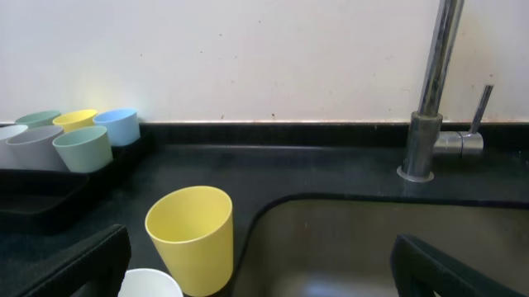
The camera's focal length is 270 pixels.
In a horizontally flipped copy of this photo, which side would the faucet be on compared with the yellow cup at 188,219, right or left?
left
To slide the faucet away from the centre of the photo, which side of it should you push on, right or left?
left
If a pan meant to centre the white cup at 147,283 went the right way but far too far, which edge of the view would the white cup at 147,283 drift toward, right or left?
right
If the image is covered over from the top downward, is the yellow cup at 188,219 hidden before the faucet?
no
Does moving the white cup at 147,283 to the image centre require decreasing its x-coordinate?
no
